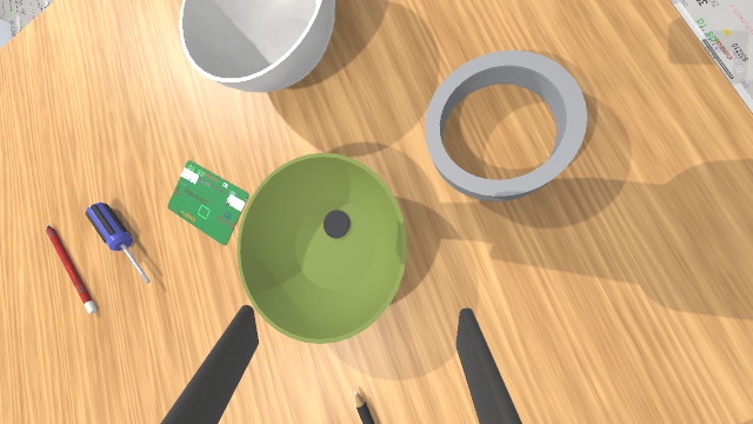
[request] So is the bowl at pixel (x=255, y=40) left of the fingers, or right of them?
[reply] left
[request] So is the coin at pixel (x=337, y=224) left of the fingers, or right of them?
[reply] left
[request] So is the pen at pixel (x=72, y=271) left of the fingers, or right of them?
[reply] left
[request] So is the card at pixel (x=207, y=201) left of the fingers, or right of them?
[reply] left
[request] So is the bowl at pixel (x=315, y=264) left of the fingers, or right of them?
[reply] left
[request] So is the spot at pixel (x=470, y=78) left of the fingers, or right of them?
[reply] right
